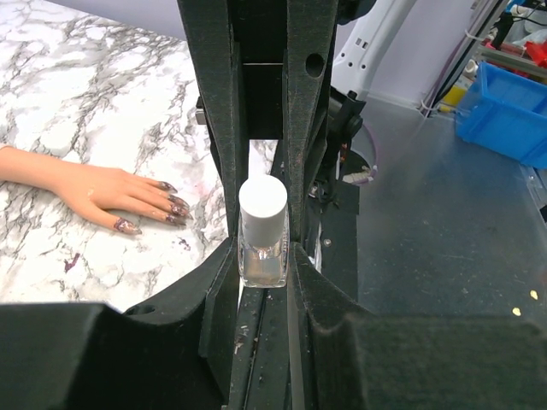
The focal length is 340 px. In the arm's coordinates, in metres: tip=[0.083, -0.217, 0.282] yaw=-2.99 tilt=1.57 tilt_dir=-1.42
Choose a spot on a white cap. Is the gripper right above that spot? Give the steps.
White cap: pixel (262, 194)
Spot straight below the gripper: (219, 386)
Error right in the image ≈ -0.006 m (measured in the arm's xy plane; from this camera angle, the point appears right of the landing spot)
Error up in the image ≈ -0.009 m (measured in the arm's xy plane; from this camera angle, the point appears above the landing spot)
Image right, in the arm's axes = (cos(yaw), sin(yaw)) = (cos(-2.99), sin(-2.99)) = (-0.989, -0.151)
Image up, in the arm's axes = (-sin(yaw), cos(yaw)) = (0.151, -0.989)
Move = error right * image right + error up * image up = -0.006 * (-0.989, -0.151) + (-0.009) * (0.151, -0.989) = (0.005, 0.010) m
New position = tip + move = (0.083, -0.217) + (0.005, 0.010) = (0.088, -0.207) m
Length of the move = sqrt(0.005^2 + 0.010^2) = 0.011 m
Lined up (within 0.02 m)? 0.011 < 0.02, so yes
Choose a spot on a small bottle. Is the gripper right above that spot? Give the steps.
Small bottle: pixel (262, 237)
Spot straight below the gripper: (219, 386)
Error right in the image ≈ -0.004 m
Error up in the image ≈ -0.015 m (measured in the arm's xy plane; from this camera angle, the point appears above the landing spot)
Image right, in the arm's axes = (cos(yaw), sin(yaw)) = (cos(-2.99), sin(-2.99)) = (-0.989, -0.151)
Image up, in the arm's axes = (-sin(yaw), cos(yaw)) = (0.151, -0.989)
Move = error right * image right + error up * image up = -0.004 * (-0.989, -0.151) + (-0.015) * (0.151, -0.989) = (0.002, 0.015) m
New position = tip + move = (0.083, -0.217) + (0.002, 0.015) = (0.085, -0.202) m
Length of the move = sqrt(0.002^2 + 0.015^2) = 0.015 m
Lined up (within 0.02 m)? 0.015 < 0.02, so yes
